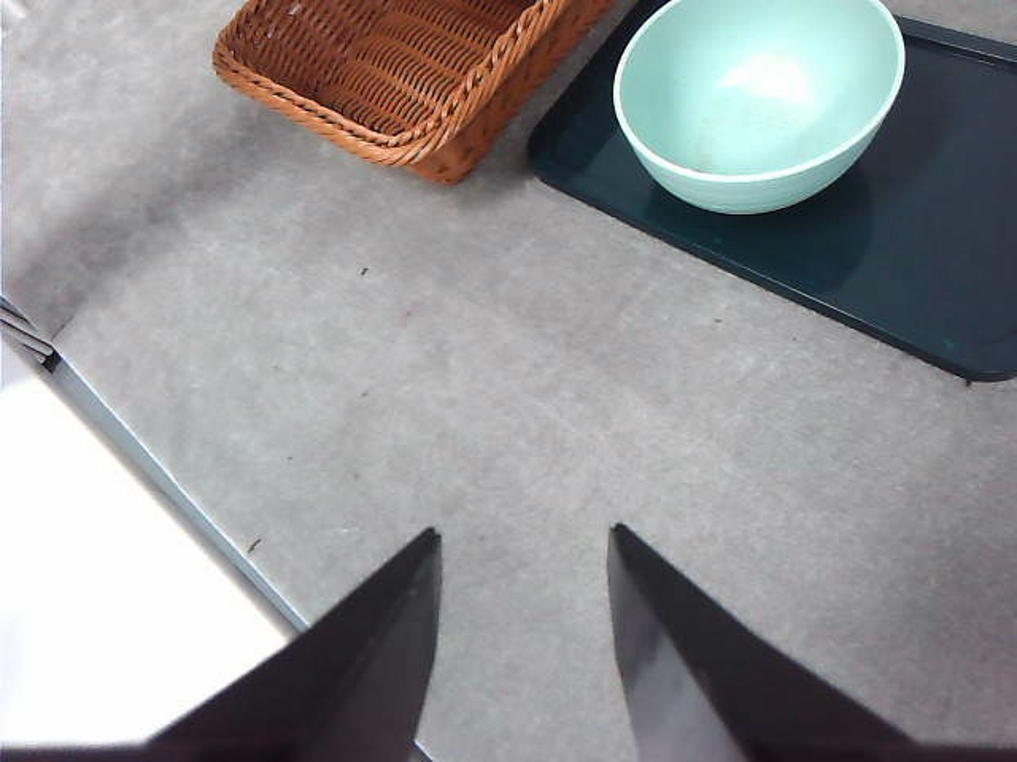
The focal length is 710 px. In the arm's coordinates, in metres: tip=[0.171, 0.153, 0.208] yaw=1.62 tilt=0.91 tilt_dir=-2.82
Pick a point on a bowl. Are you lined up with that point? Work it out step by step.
Bowl: pixel (761, 97)
Going straight down, the gripper lands at: (673, 671)
Offset right in the picture ≈ 0.072 m
Offset up in the picture ≈ 0.267 m
Picture right, in the arm's axes = (cos(yaw), sin(yaw)) = (cos(1.62), sin(1.62)) = (-0.049, 0.999)
Picture up, in the arm's axes = (-sin(yaw), cos(yaw)) = (-0.999, -0.049)
Move = offset right × picture right + offset up × picture up = 0.072 × (-0.049, 0.999) + 0.267 × (-0.999, -0.049) = (-0.270, 0.059) m
New position = tip + move = (0.171, 0.153) + (-0.270, 0.059) = (-0.099, 0.212) m
Distance to move = √((-0.270)² + 0.059²) = 0.276 m
Lined up (within 0.02 m)? 0.276 ≥ 0.02, so no
